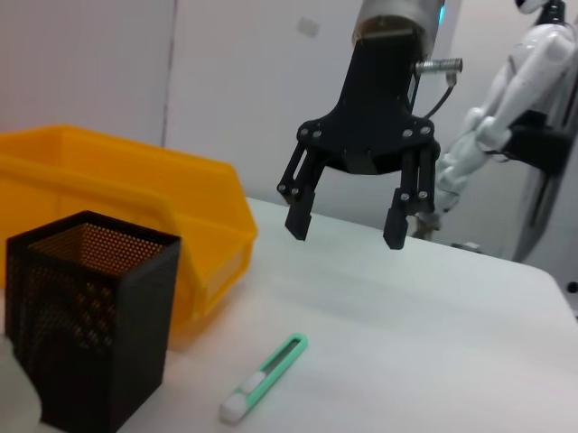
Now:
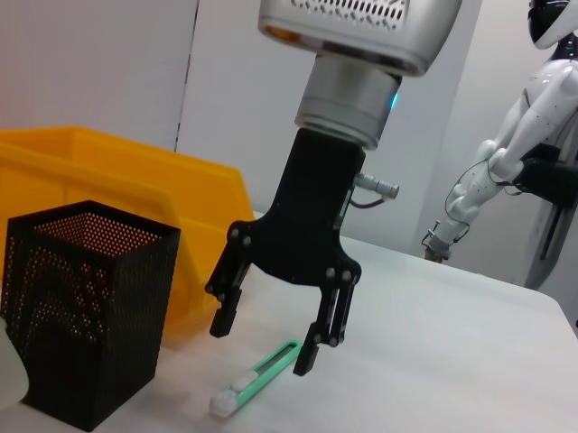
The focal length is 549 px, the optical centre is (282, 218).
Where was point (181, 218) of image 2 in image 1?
[178, 216]
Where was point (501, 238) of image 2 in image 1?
[490, 206]
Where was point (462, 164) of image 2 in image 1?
[450, 133]
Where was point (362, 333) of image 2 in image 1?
[364, 321]
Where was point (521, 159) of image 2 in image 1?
[509, 126]
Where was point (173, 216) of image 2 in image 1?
[172, 222]
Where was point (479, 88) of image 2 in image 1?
[464, 56]
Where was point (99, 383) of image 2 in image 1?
[110, 398]
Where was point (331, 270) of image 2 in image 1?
moved
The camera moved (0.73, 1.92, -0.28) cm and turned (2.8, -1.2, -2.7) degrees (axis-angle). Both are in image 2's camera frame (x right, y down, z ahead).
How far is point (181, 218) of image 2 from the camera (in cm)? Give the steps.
Same point in image 1: (178, 216)
Lens distortion: small
Corrected for the turn = (178, 216) rotated by (-2.8, 1.2, 2.7) degrees = (189, 238)
Disparity in y = 238 - 218 = 20 px
Pixels from centre = 238 - 218 = 20 px
Depth = (focal length * move down - pixels from centre * move ahead) / disparity = (549 * 1.92 - 20 * (-0.28)) / 20 = (1054.08 - (-5.6)) / 20 = 1059.68 / 20 = 53.0 cm
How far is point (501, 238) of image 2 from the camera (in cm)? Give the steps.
Same point in image 1: (490, 206)
Lens distortion: small
Corrected for the turn = (490, 206) rotated by (-2.8, 1.2, 2.7) degrees = (503, 243)
Disparity in y = 243 - 238 = 5 px, too small to triangulate
Depth ~ 235.3 cm
